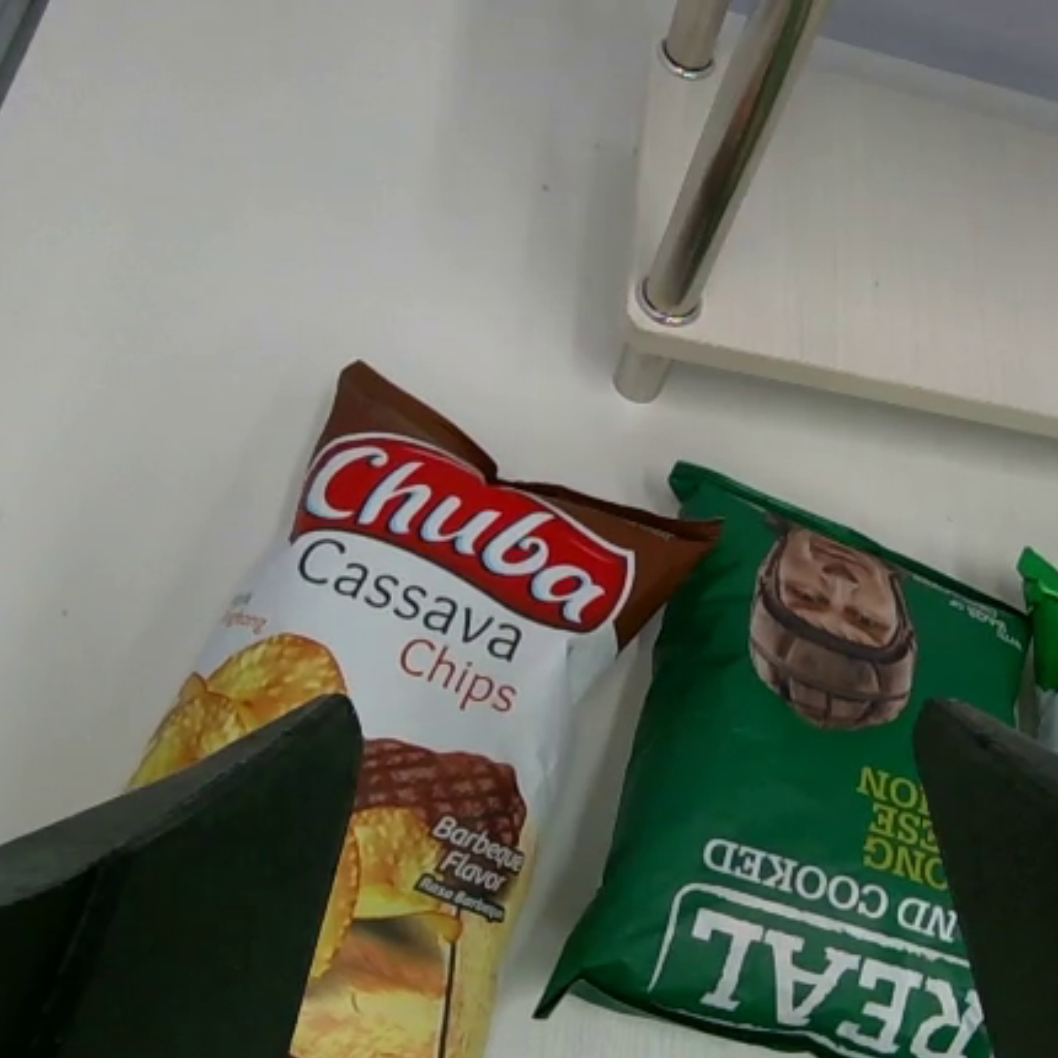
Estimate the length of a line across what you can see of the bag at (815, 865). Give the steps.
True size ≈ 21.6 cm
Opposite edges: (774, 1048), (888, 551)
Apparent size = √((888 − 774)² + (1048 − 551)²) = 510 px
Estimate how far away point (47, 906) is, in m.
0.072
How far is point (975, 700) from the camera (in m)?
0.404
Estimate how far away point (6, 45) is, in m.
0.482
